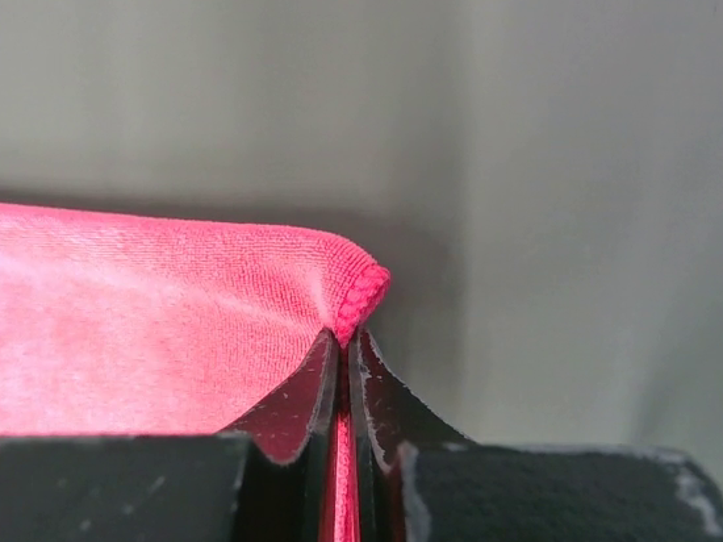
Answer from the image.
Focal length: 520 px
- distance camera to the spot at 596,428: 15 cm
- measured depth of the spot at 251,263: 15 cm
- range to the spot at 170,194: 16 cm
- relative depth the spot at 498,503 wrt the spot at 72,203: -14 cm
